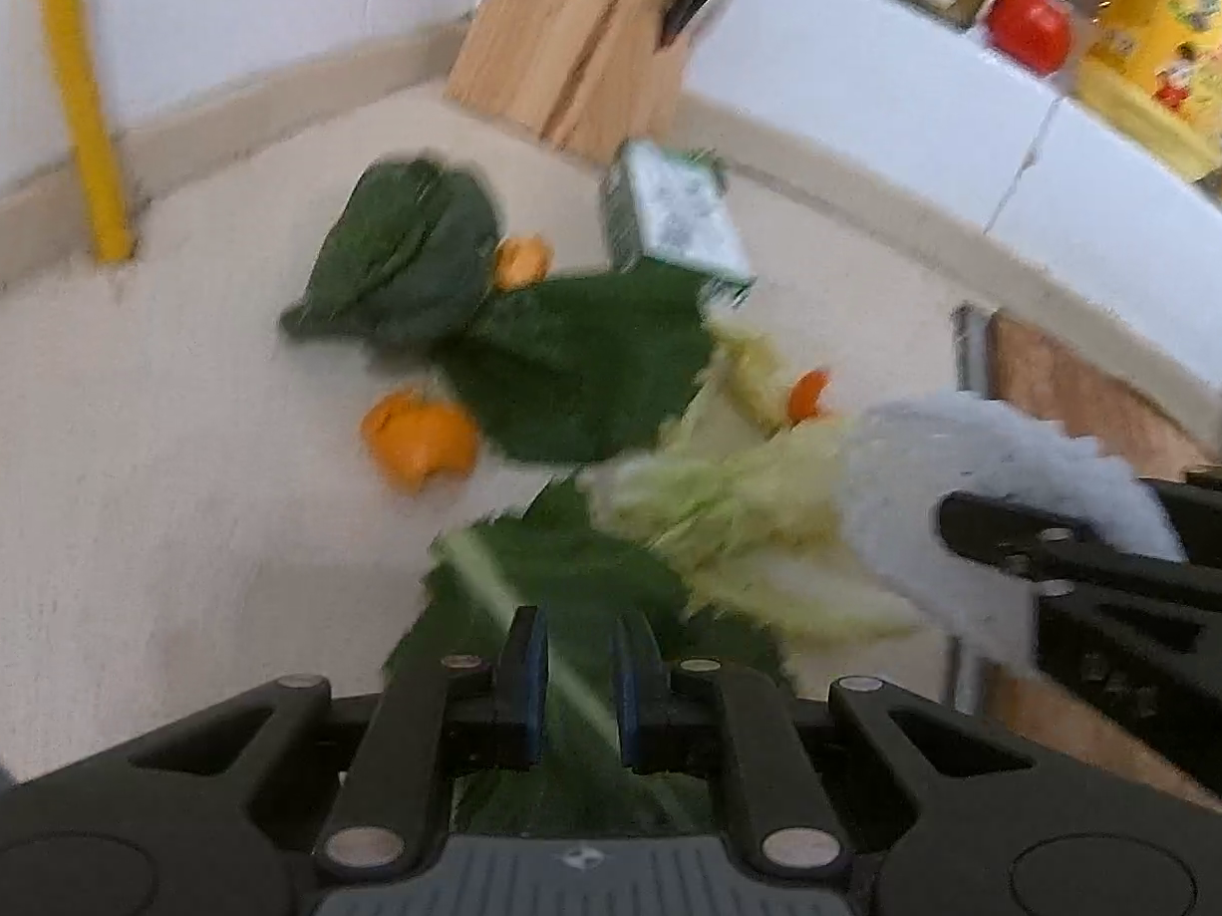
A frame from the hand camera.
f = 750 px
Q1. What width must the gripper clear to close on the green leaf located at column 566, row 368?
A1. 10.0cm

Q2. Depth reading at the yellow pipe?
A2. 22.1cm

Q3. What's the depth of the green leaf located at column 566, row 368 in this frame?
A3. 28.6cm

